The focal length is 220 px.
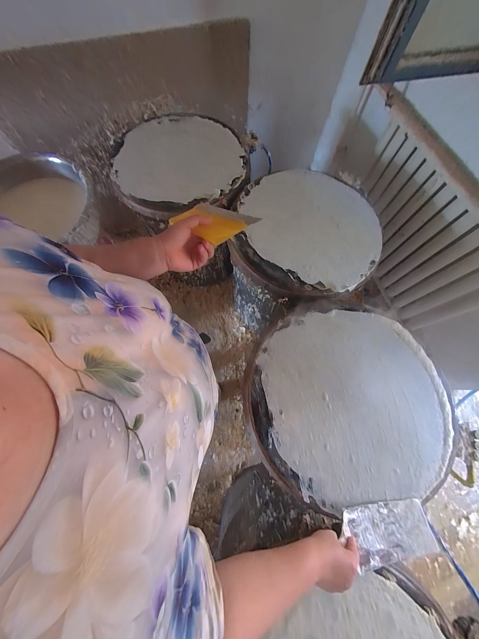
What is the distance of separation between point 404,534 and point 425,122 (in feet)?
4.284

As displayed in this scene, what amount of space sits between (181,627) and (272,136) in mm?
2156

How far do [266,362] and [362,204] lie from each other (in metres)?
0.720

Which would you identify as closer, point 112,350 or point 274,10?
point 112,350

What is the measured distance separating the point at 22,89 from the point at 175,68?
770mm

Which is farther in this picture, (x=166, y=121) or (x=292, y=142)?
(x=292, y=142)

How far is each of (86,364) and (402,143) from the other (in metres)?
1.370

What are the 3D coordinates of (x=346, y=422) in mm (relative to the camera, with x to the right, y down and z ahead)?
(290, 280, 586)

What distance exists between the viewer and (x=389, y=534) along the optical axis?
49.8cm

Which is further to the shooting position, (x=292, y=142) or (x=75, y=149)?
(x=292, y=142)

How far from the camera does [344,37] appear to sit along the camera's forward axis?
90.1cm

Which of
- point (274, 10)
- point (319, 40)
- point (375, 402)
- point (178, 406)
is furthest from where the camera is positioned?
point (319, 40)

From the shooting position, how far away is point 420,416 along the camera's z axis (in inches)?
23.09

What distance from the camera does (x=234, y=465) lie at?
118.8 centimetres

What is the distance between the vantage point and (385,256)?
1251 mm

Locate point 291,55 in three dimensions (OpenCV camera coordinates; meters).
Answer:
(0.235, -1.201, 0.985)

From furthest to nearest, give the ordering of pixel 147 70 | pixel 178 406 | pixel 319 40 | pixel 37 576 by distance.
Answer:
pixel 147 70 > pixel 319 40 > pixel 178 406 > pixel 37 576

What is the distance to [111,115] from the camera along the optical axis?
1223 mm

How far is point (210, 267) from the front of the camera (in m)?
1.352

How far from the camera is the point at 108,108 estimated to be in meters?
1.197

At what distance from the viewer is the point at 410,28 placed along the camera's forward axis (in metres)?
0.489

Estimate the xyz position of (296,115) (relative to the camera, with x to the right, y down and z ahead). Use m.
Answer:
(0.366, -1.316, 1.395)

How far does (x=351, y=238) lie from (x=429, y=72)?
435 millimetres
